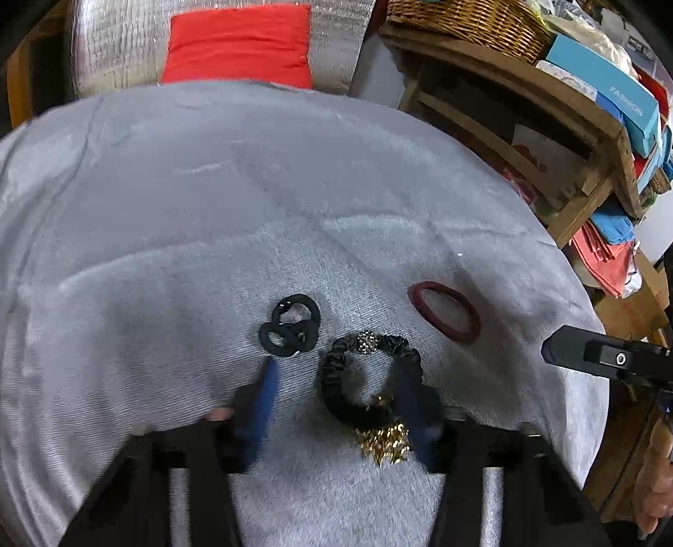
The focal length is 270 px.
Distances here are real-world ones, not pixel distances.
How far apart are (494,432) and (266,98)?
563 millimetres

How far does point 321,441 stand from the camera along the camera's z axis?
114mm

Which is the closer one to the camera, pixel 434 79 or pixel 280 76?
pixel 280 76

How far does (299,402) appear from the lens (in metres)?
0.125

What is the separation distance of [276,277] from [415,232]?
134 millimetres

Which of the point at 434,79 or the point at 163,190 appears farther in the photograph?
the point at 434,79

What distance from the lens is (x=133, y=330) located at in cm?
12.7

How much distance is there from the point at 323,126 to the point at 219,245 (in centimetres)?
27.6

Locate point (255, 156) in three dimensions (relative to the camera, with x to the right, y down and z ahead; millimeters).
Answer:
(-88, -130, 267)

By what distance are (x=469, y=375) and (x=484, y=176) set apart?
397 mm

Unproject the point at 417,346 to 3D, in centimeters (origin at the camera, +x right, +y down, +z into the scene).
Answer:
(5.0, 4.5, 15.6)

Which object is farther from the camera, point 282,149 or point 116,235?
point 282,149

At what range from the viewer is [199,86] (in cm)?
41.6

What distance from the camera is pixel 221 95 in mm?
415

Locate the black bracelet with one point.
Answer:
(368, 379)

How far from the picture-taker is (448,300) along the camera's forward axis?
190 mm

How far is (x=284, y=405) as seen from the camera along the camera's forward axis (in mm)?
123

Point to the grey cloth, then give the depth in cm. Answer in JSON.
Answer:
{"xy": [202, 211], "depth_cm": 19.8}

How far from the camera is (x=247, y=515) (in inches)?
3.25
